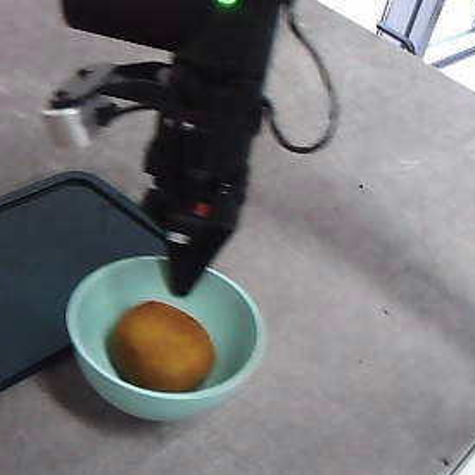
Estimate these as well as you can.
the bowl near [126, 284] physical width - 128 mm
